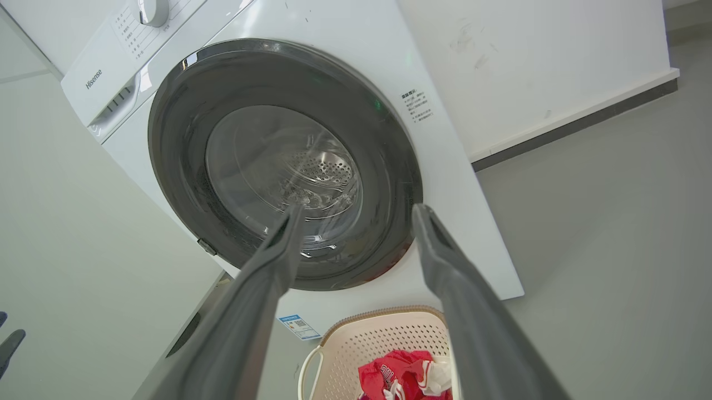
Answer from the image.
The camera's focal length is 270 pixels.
the surface at (306, 316) camera range: 73.6 cm
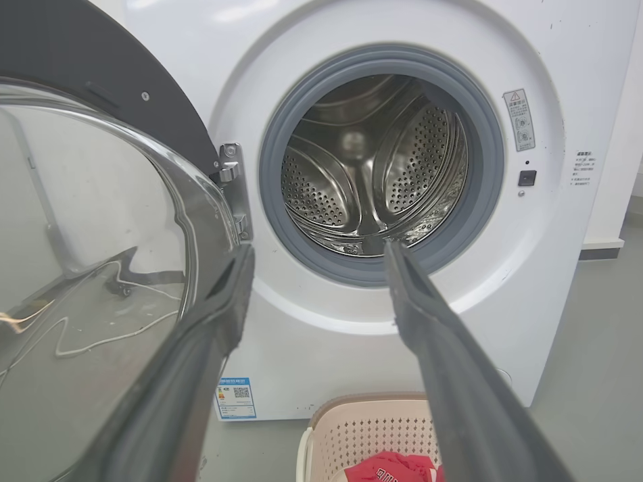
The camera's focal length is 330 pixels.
the surface at (573, 245) camera range: 48.4 cm
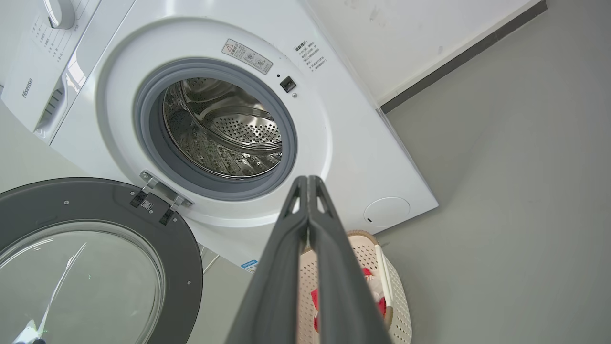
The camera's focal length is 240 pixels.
the surface at (373, 74) camera range: 96.0 cm
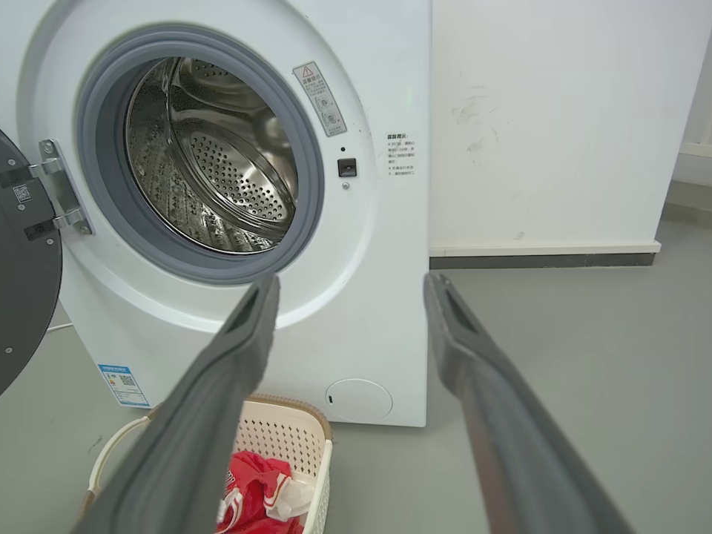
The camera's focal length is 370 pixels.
the surface at (535, 254) camera range: 108.9 cm
